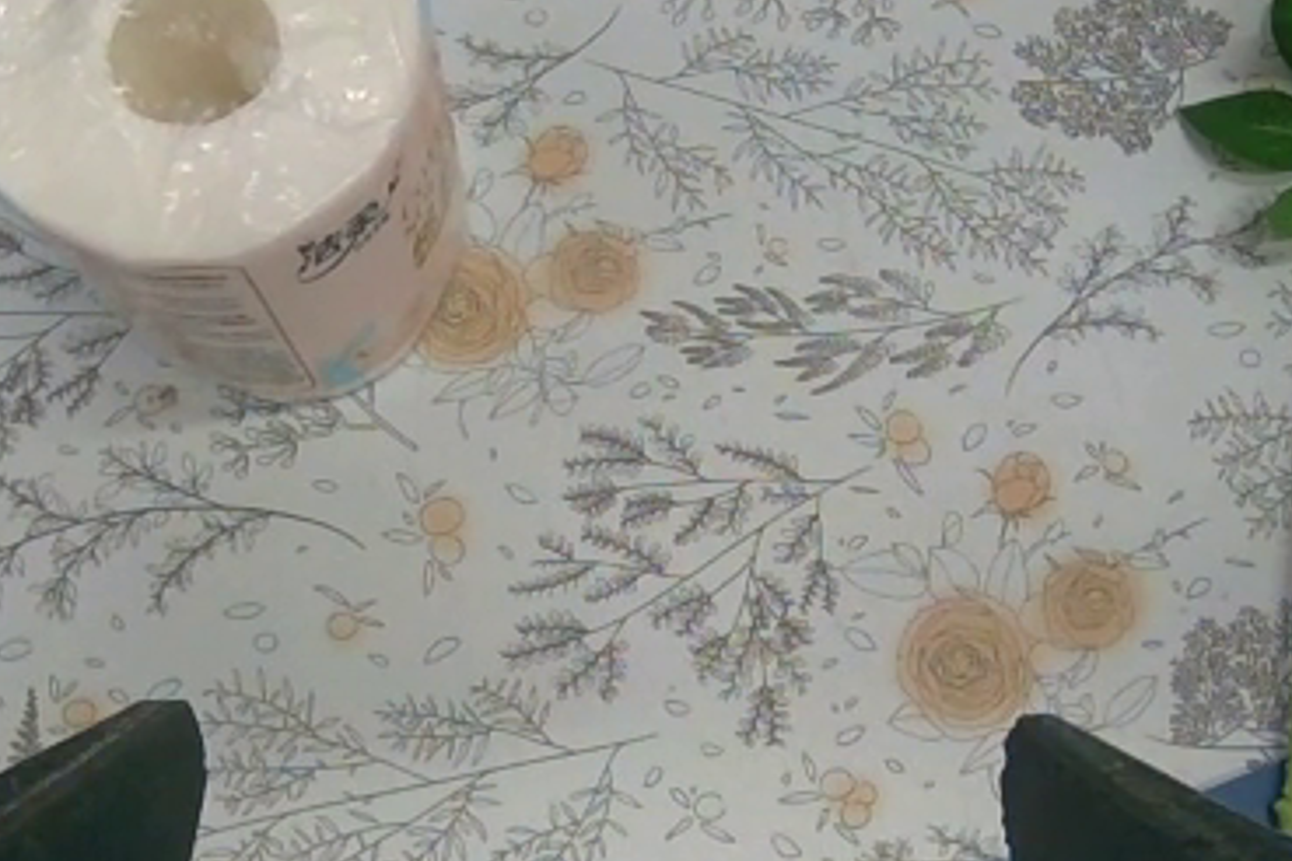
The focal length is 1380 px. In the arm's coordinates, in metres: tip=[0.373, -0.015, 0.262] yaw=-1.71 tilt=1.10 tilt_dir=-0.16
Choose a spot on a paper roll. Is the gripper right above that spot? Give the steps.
Paper roll: pixel (204, 82)
Spot straight below the gripper: (574, 835)
Offset right in the image: about -0.089 m
Offset up in the image: about 0.166 m
Image right, in the arm's axes = (cos(yaw), sin(yaw)) = (cos(-1.71), sin(-1.71)) = (-0.139, -0.990)
Image up, in the arm's axes = (-sin(yaw), cos(yaw)) = (0.990, -0.139)
Move = offset right * image right + offset up * image up = -0.089 * (-0.139, -0.990) + 0.166 * (0.990, -0.139) = (0.177, 0.065) m
Target = tip + move = (0.373, -0.015) + (0.177, 0.065) = (0.550, 0.050) m
Distance to move = sqrt(0.177^2 + 0.065^2) = 0.189 m
Lined up (within 0.02 m)? 0.189 >= 0.02, so no
